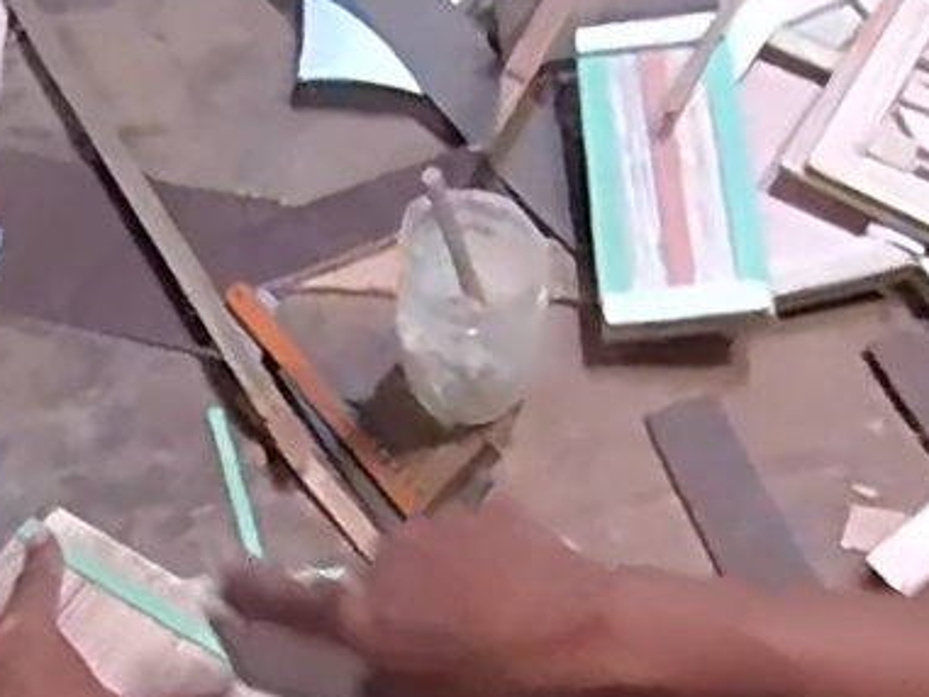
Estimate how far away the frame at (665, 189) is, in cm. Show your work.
Edge pixels: (647, 21), (690, 334)
Actual span ≈ 15.4 cm
Span in pixels = √((690 − 647)² + (334 − 21)²) = 316 px
Focal length ≈ 1360 px
Distance from the camera = focal length × actual span / span in pixels = 1360 × 15.4 / 316 = 66.3 cm
